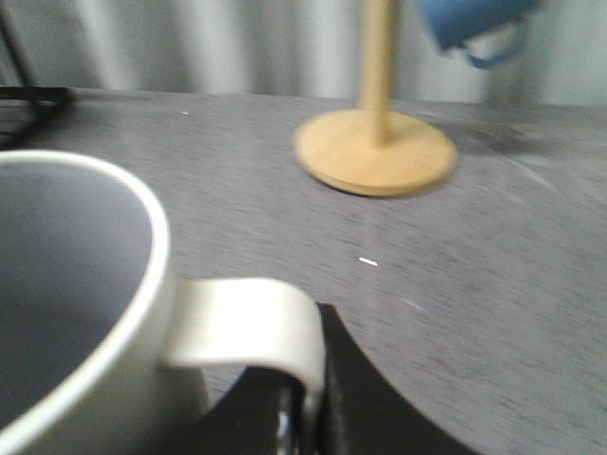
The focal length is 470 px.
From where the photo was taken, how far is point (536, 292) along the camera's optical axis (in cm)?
26.5

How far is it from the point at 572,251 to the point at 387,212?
116 millimetres

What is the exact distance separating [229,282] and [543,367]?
197mm

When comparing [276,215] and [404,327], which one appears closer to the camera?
[404,327]

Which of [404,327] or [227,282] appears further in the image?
[404,327]

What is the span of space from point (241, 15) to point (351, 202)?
0.838 ft

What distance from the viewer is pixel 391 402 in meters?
0.07

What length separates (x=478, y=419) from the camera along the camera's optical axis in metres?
0.20

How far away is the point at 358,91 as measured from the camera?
0.50m

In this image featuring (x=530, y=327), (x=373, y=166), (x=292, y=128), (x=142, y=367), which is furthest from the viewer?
(x=292, y=128)

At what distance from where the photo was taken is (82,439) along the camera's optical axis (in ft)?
0.20

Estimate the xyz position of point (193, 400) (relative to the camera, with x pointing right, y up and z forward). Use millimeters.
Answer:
(-22, -38, 97)

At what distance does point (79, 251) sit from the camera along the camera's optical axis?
0.356 feet

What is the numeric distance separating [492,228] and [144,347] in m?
0.29

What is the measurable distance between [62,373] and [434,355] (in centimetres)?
16.9

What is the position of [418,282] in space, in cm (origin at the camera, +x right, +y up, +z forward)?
(6.9, -3.9, 27.2)

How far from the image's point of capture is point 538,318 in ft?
0.82

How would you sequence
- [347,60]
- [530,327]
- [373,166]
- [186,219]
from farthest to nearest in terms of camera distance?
1. [347,60]
2. [373,166]
3. [186,219]
4. [530,327]

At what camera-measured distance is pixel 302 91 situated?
52.4 centimetres

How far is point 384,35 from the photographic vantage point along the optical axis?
1.085 ft

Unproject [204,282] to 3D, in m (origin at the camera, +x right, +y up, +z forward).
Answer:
(-0.018, -0.012, 0.089)

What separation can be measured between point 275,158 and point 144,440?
33.1cm

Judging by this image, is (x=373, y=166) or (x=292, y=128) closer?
(x=373, y=166)
